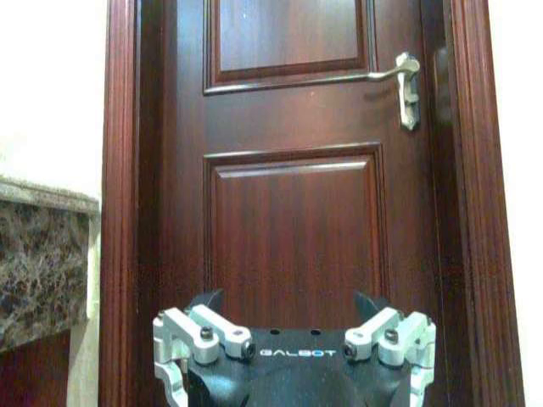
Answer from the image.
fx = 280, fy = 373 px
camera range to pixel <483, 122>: 533 millimeters
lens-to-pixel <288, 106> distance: 688 millimeters
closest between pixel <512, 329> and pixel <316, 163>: pixel <512, 329>
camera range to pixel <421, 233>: 630 millimeters
